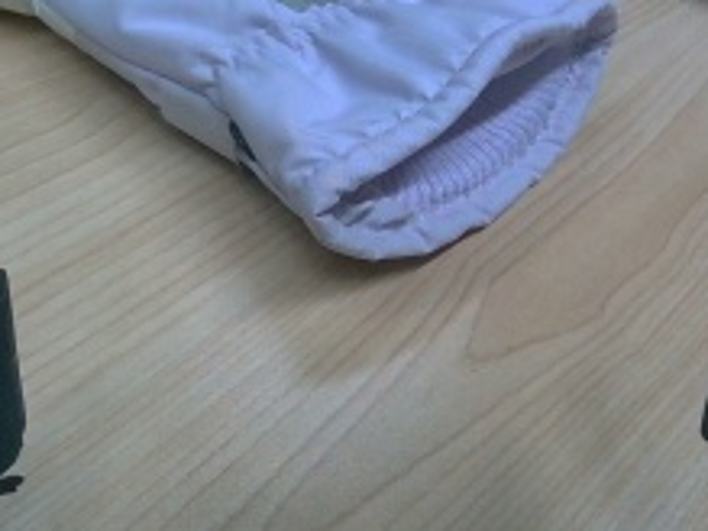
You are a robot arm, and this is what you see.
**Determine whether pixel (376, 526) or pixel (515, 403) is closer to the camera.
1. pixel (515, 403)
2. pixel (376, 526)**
2

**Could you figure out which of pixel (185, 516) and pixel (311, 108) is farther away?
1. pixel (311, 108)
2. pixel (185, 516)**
1

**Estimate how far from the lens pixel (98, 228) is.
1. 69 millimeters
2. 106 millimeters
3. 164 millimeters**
3

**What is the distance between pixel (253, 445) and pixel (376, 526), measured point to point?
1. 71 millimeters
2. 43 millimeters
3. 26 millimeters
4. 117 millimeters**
3

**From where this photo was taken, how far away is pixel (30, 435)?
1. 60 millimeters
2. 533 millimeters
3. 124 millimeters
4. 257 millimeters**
3

